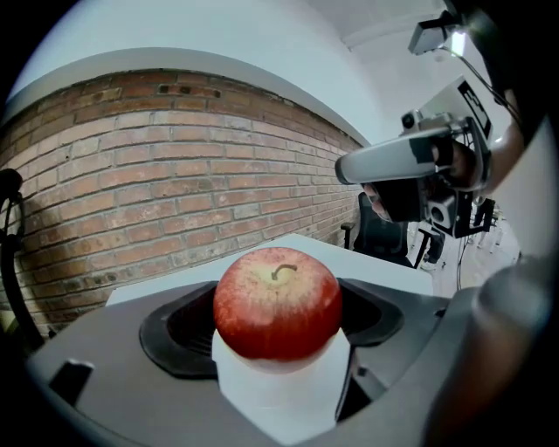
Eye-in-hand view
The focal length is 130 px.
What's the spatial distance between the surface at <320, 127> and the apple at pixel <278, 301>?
They're about 38.5 inches apart.
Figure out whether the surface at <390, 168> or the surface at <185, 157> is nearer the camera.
The surface at <390, 168>, it seems.
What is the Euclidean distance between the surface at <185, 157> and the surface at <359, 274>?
My estimate is 24.6 inches.
